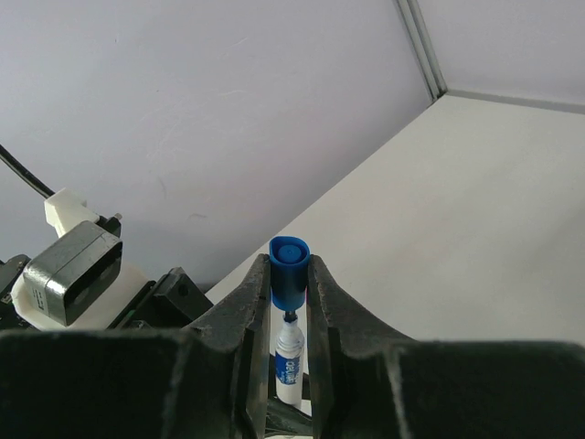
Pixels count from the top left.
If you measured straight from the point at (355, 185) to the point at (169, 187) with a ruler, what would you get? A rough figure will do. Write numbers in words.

Thirty-eight centimetres

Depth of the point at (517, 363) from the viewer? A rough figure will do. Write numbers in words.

Three centimetres

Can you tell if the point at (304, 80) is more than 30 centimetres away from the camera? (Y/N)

Y

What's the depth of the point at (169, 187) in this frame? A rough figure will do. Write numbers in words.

Seventy-one centimetres

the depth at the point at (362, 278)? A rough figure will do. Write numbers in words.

Fifty-six centimetres

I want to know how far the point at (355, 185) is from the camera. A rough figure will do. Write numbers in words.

Seventy-four centimetres

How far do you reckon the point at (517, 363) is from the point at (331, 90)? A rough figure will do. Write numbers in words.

Seventy-eight centimetres

